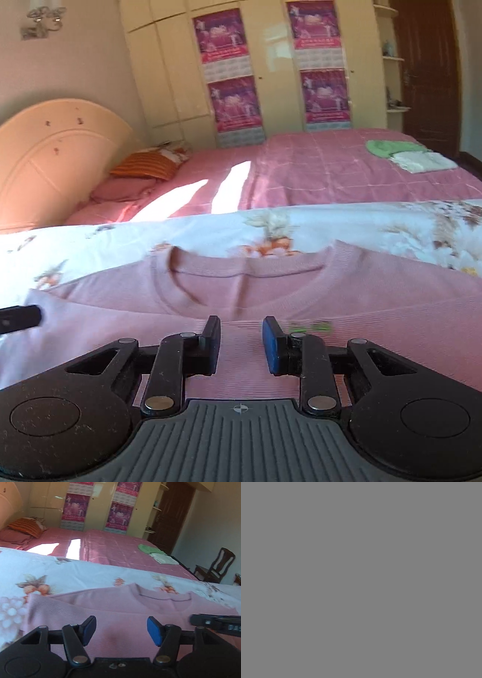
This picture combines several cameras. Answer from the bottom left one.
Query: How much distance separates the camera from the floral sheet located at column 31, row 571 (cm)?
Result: Approximately 24.6 centimetres
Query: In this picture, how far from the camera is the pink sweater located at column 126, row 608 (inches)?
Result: Approximately 9.3 inches
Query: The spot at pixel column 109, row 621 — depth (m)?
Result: Approximately 0.200 metres
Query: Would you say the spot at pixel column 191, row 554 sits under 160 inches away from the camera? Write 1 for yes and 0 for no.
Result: 1
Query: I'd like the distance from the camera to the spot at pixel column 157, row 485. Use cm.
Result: Approximately 200.8 centimetres
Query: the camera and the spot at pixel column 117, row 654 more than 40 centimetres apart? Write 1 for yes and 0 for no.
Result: 0
